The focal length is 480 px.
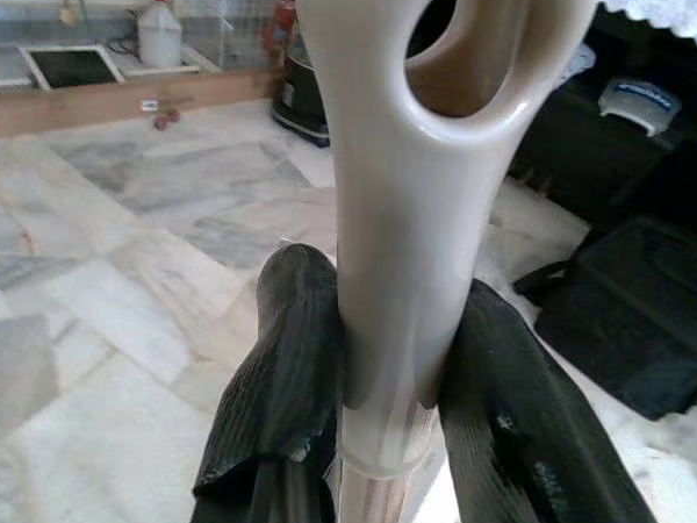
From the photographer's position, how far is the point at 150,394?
85.5 centimetres

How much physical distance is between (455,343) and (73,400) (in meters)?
0.92

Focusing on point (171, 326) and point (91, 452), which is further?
point (171, 326)

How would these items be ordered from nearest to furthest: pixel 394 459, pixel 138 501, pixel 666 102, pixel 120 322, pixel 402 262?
pixel 402 262
pixel 394 459
pixel 138 501
pixel 120 322
pixel 666 102

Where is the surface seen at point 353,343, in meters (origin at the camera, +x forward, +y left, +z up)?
(0.079, -0.001, -0.014)

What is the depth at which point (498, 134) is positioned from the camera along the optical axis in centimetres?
5.9

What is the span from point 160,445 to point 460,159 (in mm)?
871

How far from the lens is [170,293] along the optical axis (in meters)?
1.02

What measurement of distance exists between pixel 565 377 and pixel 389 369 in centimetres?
2.7

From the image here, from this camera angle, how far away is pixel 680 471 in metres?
1.00

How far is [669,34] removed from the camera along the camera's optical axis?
1.17 meters

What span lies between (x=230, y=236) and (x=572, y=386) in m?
1.18

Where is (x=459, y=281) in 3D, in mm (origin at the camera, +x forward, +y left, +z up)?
(71, -17, -3)

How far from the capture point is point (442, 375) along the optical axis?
0.275 ft

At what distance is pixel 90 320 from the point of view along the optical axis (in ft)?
3.06

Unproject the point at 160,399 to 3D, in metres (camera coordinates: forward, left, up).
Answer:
(0.852, 0.337, -0.248)

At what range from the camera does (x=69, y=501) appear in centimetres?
70.8

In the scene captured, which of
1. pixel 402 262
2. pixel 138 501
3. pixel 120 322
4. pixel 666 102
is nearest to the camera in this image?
pixel 402 262

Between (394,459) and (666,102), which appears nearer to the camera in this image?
(394,459)

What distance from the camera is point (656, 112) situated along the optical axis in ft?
3.90

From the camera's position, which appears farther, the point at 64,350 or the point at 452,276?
the point at 64,350

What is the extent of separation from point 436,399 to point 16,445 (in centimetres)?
89.5

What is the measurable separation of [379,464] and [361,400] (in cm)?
2.5
